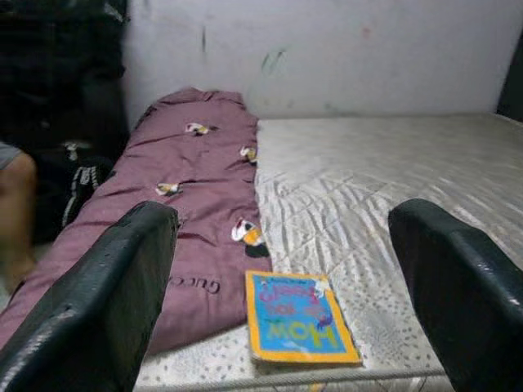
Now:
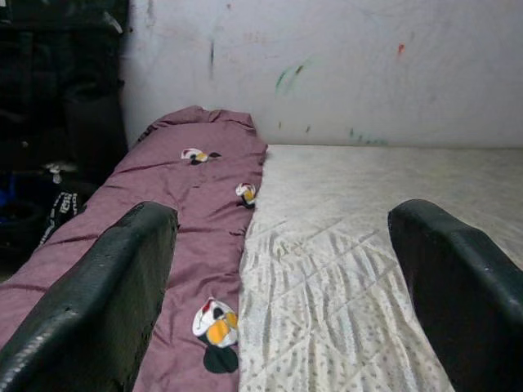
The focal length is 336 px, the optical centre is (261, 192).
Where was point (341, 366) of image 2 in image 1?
[338, 250]
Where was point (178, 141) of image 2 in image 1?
[180, 118]
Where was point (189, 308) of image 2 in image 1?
[226, 226]
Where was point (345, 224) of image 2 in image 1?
[330, 172]
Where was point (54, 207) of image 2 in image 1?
[74, 181]
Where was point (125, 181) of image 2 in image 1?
[143, 151]
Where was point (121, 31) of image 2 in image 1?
[121, 20]
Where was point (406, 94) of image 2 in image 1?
[372, 71]
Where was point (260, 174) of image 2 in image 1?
[255, 141]
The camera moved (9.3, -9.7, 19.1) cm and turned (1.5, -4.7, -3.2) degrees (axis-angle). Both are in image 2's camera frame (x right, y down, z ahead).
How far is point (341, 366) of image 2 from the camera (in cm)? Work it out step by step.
Match in image 1: (338, 250)
Lens distortion: small
With the camera's turn undone = (338, 250) rotated by (-1.5, 4.7, 3.2) degrees = (364, 266)
Disparity in y = 266 - 366 = -100 px
Pixels from centre = 266 - 192 = 74 px
Depth = (focal length * move down - pixels from centre * move ahead) / disparity = (336 * (-9.7) - 74 * 19.1) / (-100) = (-3259.2 - 1413.4) / (-100) = -4672.6 / (-100) = 46.7 cm
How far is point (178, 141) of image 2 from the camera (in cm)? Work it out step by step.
Match in image 1: (180, 118)
Lens distortion: small
With the camera's turn undone = (180, 118) rotated by (-1.5, 4.7, 3.2) degrees = (213, 125)
Disparity in x = 213 - 178 = 35 px
Pixels from centre = 213 - 261 = -48 px
Depth = (focal length * move right - pixels from centre * move ahead) / disparity = (336 * 9.3 - (-48) * 19.1) / 35 = (3124.8 - (-916.8)) / 35 = 4041.6 / 35 = 115.5 cm
